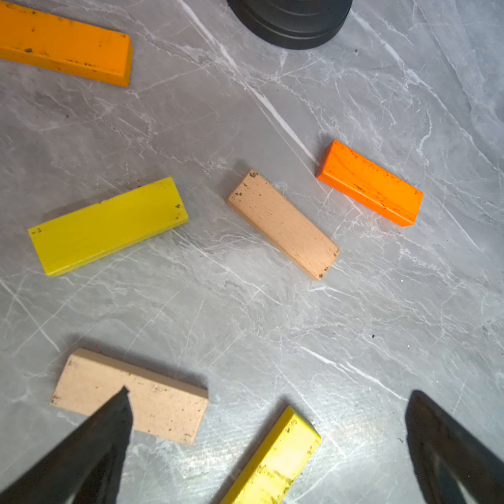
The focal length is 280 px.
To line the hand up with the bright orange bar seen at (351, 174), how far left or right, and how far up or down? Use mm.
Shift it 63 mm to the right and 35 mm up.
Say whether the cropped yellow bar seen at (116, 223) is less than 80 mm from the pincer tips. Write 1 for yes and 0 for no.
0
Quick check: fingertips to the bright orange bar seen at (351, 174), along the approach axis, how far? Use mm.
162 mm or so.
